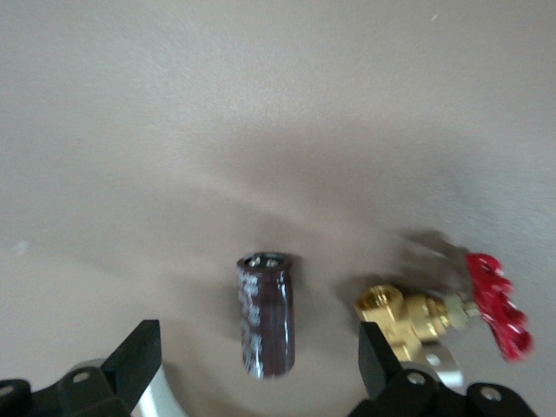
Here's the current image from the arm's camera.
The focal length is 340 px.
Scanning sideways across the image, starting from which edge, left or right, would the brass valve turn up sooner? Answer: Right
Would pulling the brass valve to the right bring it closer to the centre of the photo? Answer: No
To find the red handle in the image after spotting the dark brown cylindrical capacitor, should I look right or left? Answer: Right
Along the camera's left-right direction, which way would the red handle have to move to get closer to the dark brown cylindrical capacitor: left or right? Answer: Left
